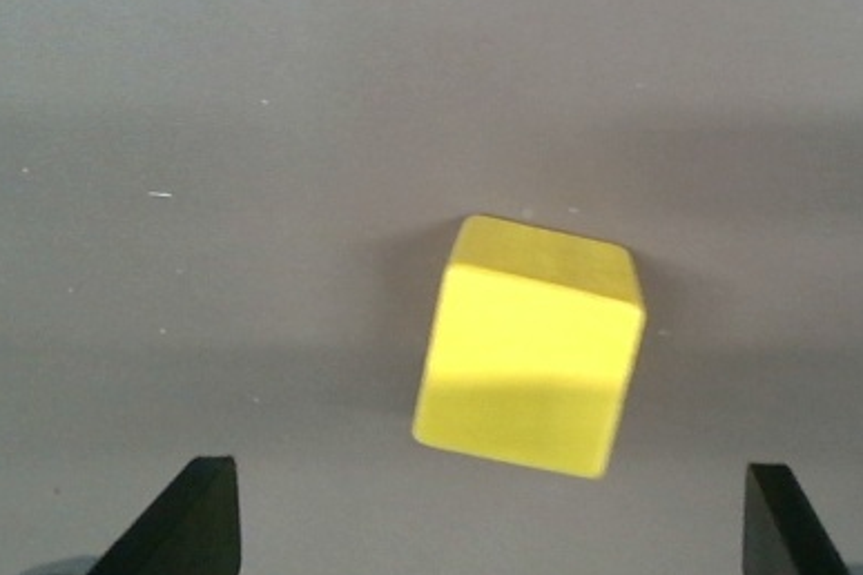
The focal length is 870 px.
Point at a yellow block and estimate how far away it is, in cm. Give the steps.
Location: (531, 346)
Opposite edges: (430, 325), (633, 370)
Size in the image = √((633 − 430)² + (370 − 325)²) = 208 px
True size ≈ 5.1 cm
Depth = focal length × true size / size in the image = 870 × 5.1 / 208 = 21.3 cm
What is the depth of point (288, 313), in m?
0.26
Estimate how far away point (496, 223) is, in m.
0.25
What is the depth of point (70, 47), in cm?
24.2
